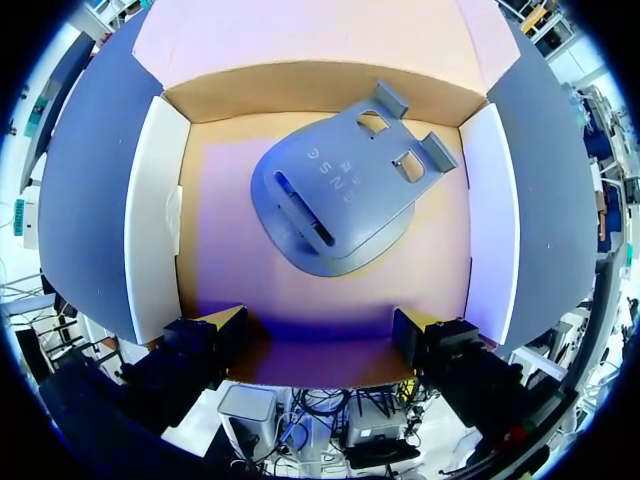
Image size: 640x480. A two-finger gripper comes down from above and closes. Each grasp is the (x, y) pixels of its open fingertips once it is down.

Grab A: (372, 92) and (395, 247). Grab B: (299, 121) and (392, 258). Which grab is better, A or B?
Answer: B

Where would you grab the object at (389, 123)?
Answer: [[327, 113], [388, 263]]

